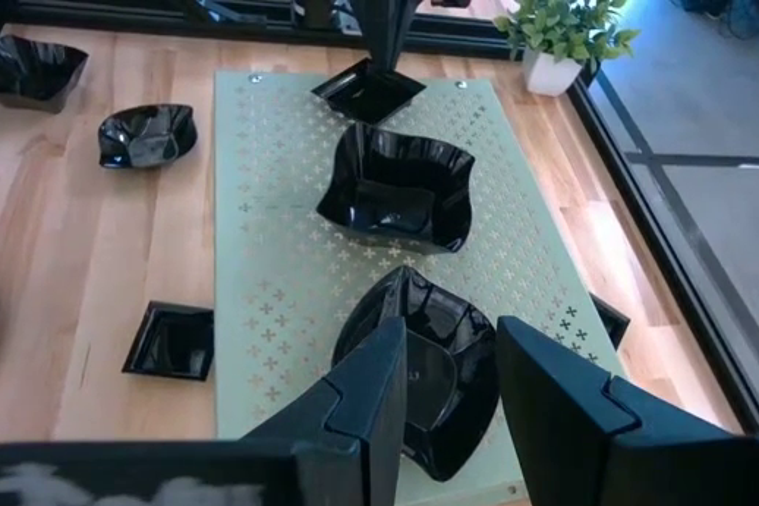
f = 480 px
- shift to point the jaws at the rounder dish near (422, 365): left by 0.7 cm and down by 7.8 cm
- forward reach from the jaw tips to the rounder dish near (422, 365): 11.2 cm
